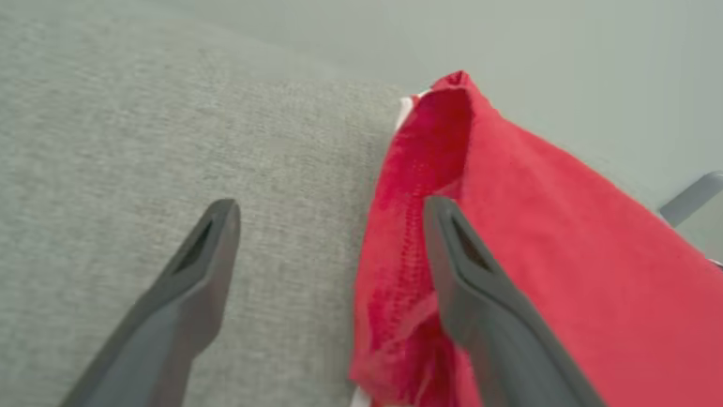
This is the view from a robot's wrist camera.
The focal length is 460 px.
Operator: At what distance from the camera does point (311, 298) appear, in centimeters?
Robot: 13.3 centimeters or so.
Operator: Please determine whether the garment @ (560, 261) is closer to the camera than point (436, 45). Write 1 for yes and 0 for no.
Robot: 1
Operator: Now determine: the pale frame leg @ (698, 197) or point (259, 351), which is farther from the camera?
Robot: That's the pale frame leg @ (698, 197).
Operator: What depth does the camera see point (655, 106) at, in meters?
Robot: The camera is 0.608 meters from point (655, 106).
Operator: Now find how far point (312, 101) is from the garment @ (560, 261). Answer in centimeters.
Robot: approx 11.6 centimeters
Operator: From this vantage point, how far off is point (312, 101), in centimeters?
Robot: I'd say 19.8 centimeters.
